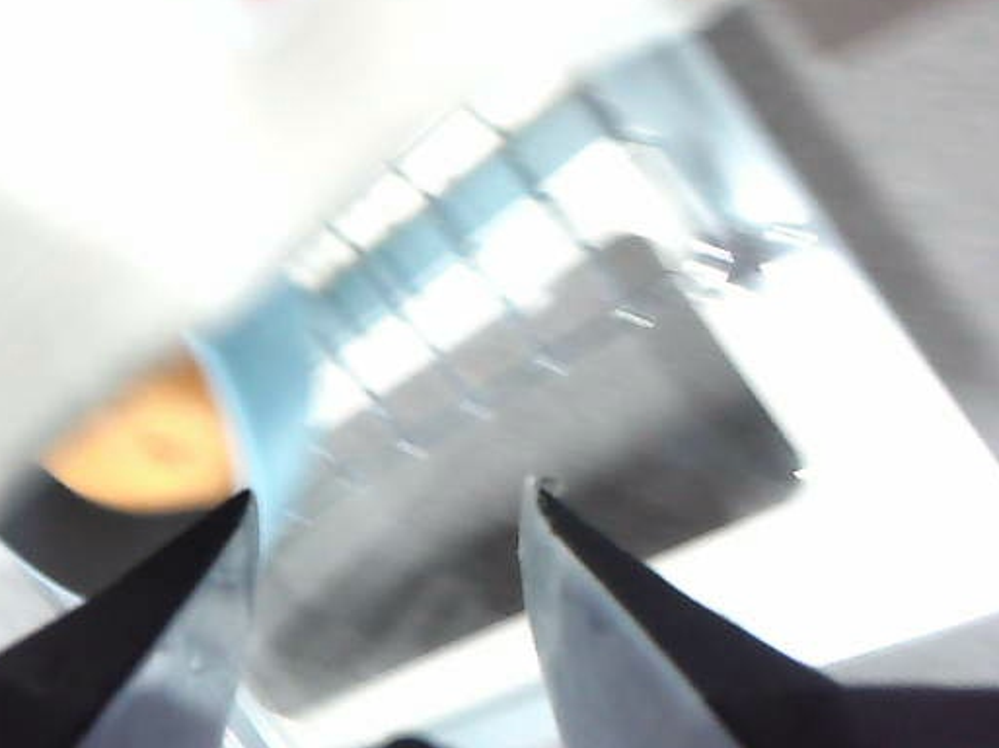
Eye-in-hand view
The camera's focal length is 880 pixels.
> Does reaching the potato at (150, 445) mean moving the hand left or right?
To center on the potato at (150, 445), the arm must translate left.
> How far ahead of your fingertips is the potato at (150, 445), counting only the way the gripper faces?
Depth-wise, along the approach, the potato at (150, 445) lies in front of the fingers by 5.6 cm.
